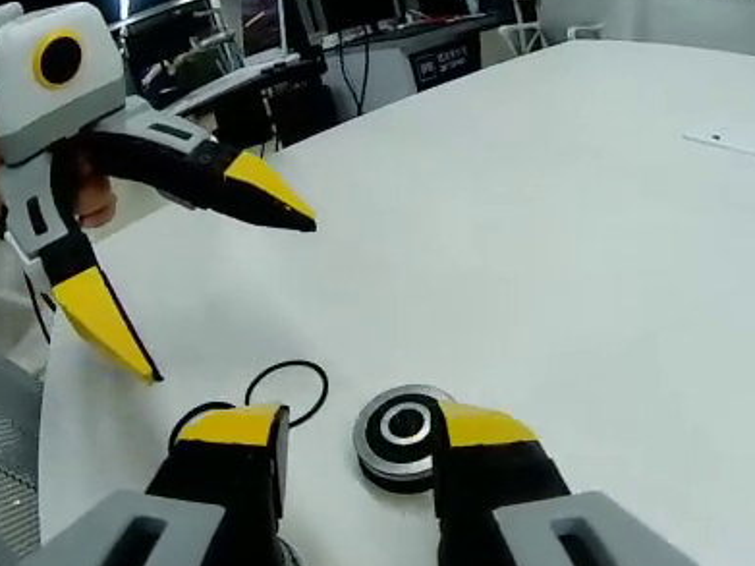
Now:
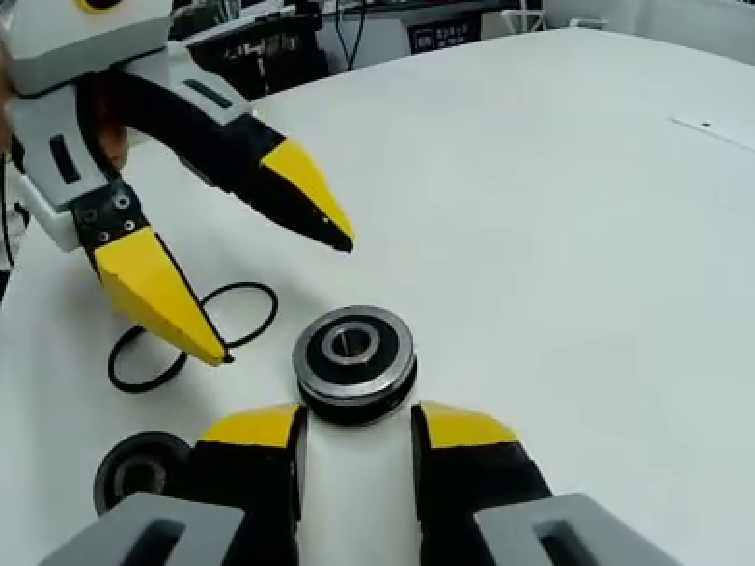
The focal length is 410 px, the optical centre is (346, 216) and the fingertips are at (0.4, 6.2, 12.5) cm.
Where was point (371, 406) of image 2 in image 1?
[424, 479]
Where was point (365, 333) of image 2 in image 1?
[419, 413]
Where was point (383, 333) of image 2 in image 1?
[432, 409]
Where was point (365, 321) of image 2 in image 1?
[418, 400]
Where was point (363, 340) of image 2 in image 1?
[418, 421]
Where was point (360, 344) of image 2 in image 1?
[414, 425]
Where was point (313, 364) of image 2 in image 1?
[372, 444]
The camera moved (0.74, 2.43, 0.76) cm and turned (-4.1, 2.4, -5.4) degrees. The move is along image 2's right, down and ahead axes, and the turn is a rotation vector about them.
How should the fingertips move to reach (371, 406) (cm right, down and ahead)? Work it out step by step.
Match in image 1: (424, 479)
Lens distortion: too large to triangulate
Depth ≈ 12.1 cm
Right of the camera ≈ 0.8 cm
Down from the camera ≈ 6.1 cm
Offset = (right, down, depth) − fingertips = (0.8, 6.1, 12.1) − (0.4, 6.2, 12.5) = (0.4, -0.1, -0.4) cm
Between the fingers? yes
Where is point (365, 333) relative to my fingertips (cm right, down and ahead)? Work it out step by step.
Match in image 1: (419, 413)
Lens distortion: too large to triangulate
Depth ≈ 13.6 cm
Right of the camera = (x − centre x) × depth ÷ focal length = (365 − 346) × 13.6 ÷ 410 = 0.6 cm
Down from the camera = (y − centre y) × depth ÷ focal length = (333 − 216) × 13.6 ÷ 410 = 3.9 cm
Offset = (right, down, depth) − fingertips = (0.6, 3.9, 13.6) − (0.4, 6.2, 12.5) = (0.2, -2.3, 1.1) cm
Between the fingers? no
